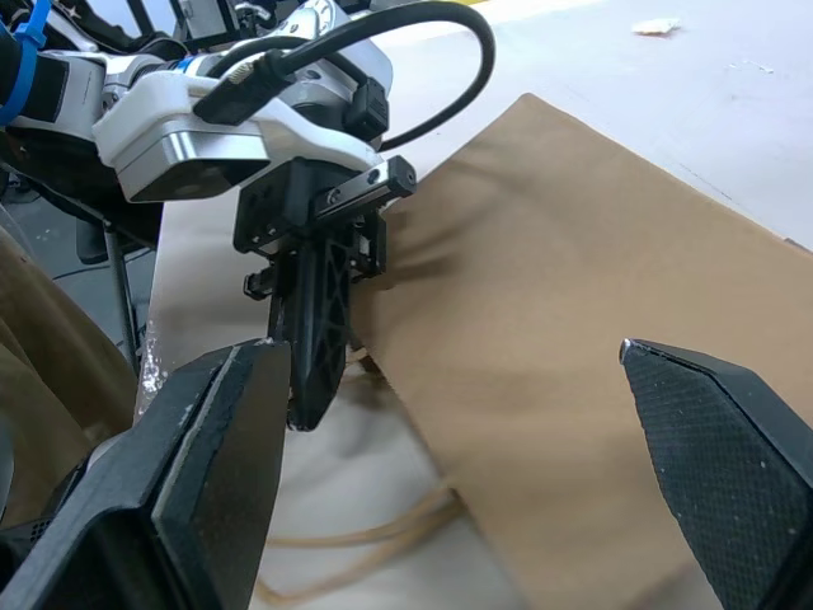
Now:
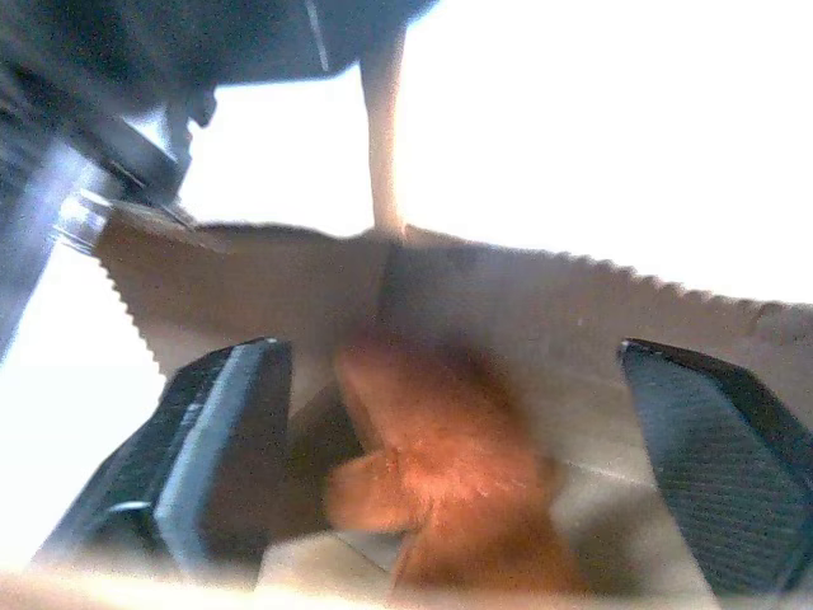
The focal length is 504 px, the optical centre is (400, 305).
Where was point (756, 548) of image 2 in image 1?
on the gripper
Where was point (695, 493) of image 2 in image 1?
on the gripper
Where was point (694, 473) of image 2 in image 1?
on the gripper
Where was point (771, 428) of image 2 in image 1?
on the gripper
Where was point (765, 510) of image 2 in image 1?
on the gripper
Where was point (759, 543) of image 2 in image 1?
on the gripper
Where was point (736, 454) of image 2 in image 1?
on the gripper
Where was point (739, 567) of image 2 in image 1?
on the gripper
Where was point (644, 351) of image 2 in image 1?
on the gripper
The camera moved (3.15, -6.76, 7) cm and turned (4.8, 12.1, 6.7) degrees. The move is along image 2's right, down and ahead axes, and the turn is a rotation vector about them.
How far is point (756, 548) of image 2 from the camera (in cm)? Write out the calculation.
In image 1: it moves with the camera, so can't triangulate
Depth ≈ 6.6 cm
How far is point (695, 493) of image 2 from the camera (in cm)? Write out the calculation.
In image 1: it moves with the camera, so can't triangulate
Depth ≈ 7.8 cm
